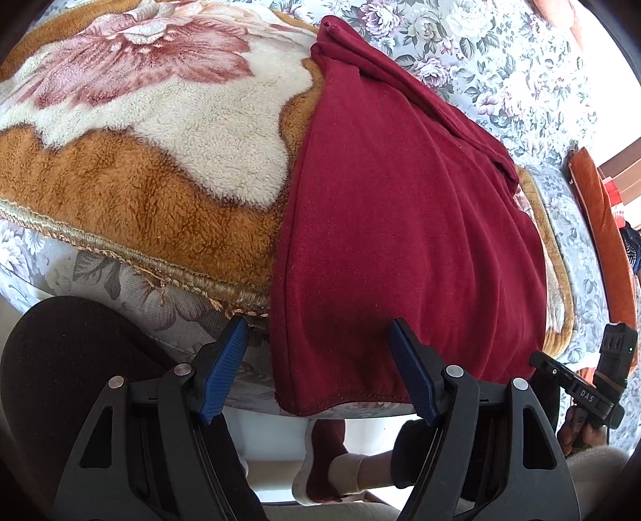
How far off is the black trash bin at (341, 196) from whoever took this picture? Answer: not in this picture
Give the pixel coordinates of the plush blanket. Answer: (140, 168)
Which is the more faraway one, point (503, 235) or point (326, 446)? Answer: point (326, 446)
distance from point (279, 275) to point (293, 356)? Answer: 1.5in
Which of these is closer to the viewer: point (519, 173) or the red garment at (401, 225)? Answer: the red garment at (401, 225)
